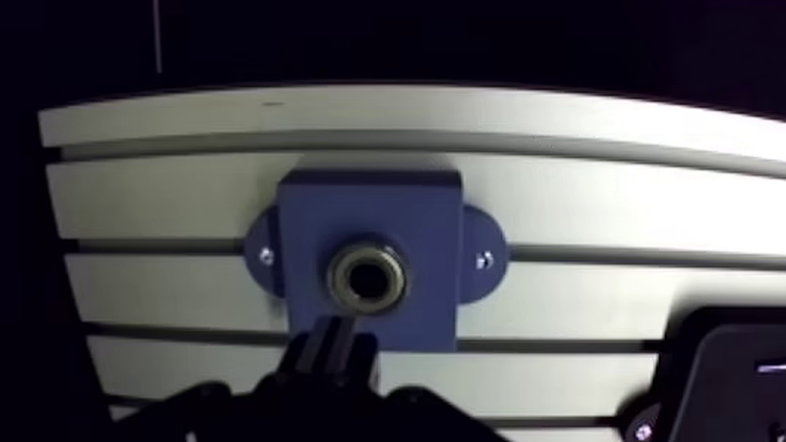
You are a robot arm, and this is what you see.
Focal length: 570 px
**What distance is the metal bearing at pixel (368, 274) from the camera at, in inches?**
9 inches

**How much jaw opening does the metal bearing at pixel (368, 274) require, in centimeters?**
3 centimeters

